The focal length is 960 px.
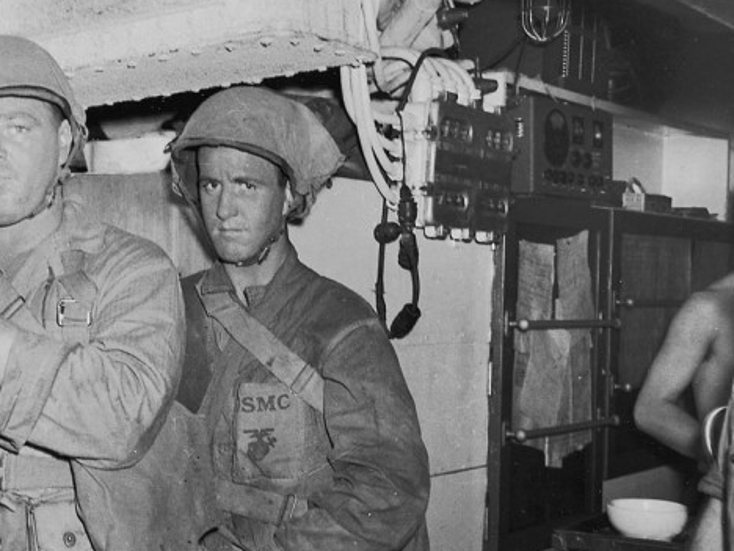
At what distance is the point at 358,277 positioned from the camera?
3955mm

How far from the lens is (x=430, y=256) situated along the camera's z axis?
14.2ft

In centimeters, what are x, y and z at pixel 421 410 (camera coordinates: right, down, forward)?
(24, 60, 424)

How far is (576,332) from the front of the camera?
205 inches

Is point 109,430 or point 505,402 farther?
point 505,402

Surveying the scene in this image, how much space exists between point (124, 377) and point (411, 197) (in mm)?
2321

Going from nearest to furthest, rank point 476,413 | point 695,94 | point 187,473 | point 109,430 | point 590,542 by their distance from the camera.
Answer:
point 109,430
point 187,473
point 590,542
point 476,413
point 695,94

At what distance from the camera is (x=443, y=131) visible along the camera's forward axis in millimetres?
4094

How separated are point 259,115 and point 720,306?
274cm

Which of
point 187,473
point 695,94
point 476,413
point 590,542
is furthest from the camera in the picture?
point 695,94

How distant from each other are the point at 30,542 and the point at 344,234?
2.10 m

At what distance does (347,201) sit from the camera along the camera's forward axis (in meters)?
3.91

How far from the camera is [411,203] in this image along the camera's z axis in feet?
13.3

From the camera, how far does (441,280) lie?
14.3 ft

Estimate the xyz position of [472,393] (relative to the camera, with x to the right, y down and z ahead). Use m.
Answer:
(0.50, 0.56, 4.57)

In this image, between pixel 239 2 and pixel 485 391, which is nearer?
pixel 239 2

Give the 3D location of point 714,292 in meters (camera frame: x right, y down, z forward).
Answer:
(1.67, 0.09, 4.72)

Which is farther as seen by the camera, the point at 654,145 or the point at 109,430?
the point at 654,145

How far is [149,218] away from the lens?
136 inches

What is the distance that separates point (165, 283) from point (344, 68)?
1669 mm

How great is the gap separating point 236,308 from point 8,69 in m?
0.98

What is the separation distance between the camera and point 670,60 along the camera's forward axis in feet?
20.3

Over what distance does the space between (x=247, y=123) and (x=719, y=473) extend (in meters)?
1.59
